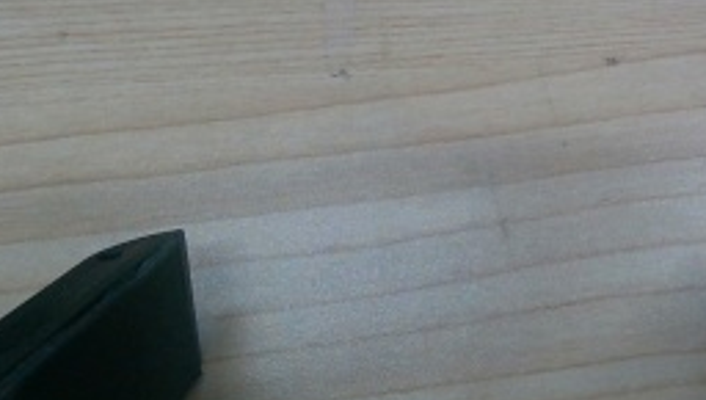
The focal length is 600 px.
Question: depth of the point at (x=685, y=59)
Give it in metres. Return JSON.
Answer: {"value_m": 0.122}

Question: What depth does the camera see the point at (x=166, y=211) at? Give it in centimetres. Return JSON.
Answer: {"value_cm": 11.8}

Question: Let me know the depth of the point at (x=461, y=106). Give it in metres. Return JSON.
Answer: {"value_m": 0.122}

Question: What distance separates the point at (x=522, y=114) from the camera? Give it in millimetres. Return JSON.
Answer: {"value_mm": 120}

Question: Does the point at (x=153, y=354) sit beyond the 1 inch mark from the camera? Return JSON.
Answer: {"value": true}

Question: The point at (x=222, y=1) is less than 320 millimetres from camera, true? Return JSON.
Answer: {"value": true}

